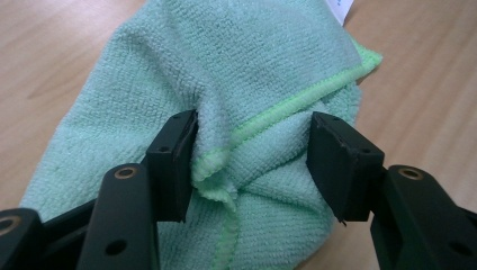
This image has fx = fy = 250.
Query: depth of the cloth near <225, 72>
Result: 10.8 centimetres
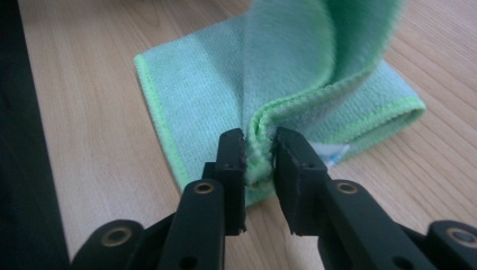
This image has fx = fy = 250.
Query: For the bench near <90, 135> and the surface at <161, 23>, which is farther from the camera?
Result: the surface at <161, 23>
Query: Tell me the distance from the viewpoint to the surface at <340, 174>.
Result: 12.2 centimetres
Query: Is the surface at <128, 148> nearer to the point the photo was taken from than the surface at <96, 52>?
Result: yes
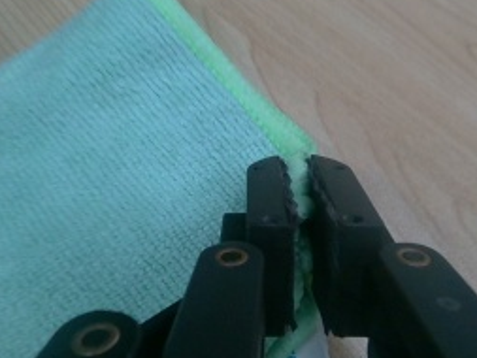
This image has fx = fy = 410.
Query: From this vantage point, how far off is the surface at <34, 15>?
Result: 14.9 centimetres
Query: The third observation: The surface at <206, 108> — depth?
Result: 10.4 centimetres
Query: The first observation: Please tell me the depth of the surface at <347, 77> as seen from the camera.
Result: 11.8 centimetres
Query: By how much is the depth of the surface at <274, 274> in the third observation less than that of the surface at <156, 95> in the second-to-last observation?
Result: 8.5 centimetres
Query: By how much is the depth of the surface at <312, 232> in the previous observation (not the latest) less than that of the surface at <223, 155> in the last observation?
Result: 2.5 centimetres
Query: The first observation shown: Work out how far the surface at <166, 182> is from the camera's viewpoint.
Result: 7.4 centimetres
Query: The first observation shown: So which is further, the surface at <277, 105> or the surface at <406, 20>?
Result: the surface at <406, 20>
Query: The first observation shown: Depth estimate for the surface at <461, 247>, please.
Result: 4.8 centimetres
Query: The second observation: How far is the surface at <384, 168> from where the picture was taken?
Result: 12.4 centimetres
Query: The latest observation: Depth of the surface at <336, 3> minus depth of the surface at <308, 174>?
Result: 4.9 centimetres
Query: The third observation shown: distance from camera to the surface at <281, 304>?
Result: 7.4 centimetres
